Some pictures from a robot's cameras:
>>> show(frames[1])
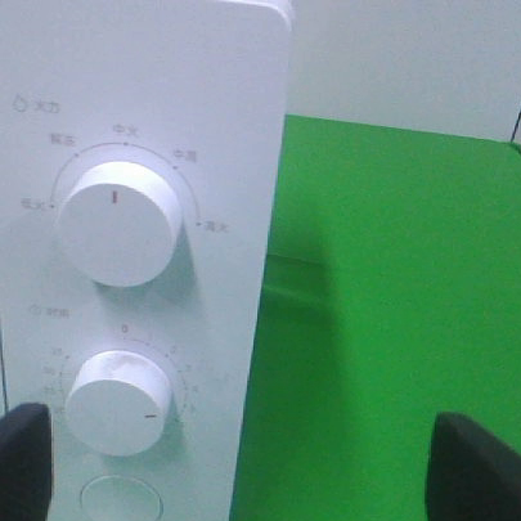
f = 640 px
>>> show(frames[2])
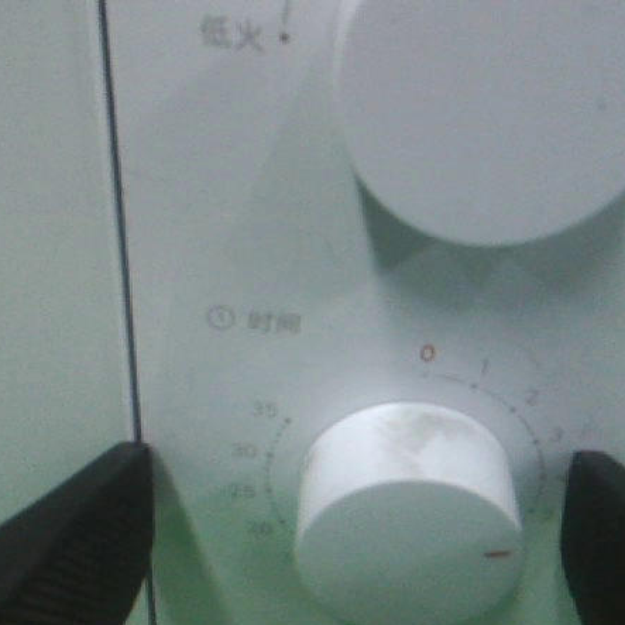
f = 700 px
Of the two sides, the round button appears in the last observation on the right.
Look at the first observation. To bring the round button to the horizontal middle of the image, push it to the right.
